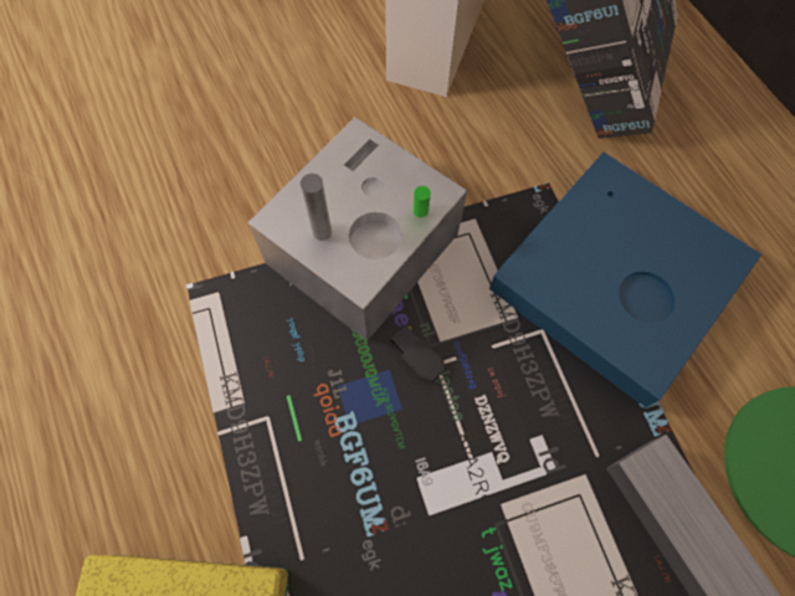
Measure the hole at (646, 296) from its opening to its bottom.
0.4 centimeters

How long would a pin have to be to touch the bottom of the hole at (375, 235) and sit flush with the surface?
1.0 centimeters

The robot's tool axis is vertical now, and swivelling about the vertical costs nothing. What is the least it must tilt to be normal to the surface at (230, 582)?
0 degrees

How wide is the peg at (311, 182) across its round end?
1.1 centimeters

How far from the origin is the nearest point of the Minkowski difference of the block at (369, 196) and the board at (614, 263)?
3.6 centimeters

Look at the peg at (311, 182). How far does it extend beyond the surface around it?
4.6 centimeters

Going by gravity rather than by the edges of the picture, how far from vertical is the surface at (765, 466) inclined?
90 degrees

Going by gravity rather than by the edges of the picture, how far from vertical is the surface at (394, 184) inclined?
90 degrees

